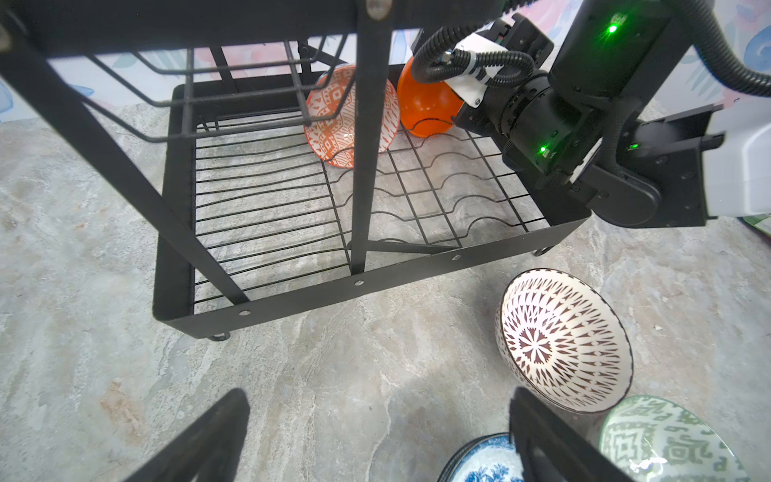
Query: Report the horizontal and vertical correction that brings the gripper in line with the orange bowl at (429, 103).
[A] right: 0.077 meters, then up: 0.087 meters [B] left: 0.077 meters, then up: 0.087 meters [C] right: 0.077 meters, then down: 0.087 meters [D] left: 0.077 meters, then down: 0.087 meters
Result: [A]
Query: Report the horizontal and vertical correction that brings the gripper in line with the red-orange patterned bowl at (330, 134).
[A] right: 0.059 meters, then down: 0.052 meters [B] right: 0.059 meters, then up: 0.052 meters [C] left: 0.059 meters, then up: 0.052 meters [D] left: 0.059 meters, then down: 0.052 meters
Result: [C]
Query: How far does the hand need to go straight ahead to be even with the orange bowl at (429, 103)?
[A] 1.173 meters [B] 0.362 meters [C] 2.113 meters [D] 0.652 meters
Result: [B]
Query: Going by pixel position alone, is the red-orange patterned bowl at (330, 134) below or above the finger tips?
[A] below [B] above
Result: [B]
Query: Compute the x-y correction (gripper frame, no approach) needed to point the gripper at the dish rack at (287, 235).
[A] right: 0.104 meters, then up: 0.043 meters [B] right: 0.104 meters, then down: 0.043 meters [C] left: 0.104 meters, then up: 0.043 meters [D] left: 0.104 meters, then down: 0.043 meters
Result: [D]
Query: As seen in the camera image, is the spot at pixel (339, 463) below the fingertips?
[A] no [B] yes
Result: [B]
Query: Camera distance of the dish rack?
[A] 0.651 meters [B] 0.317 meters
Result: [B]
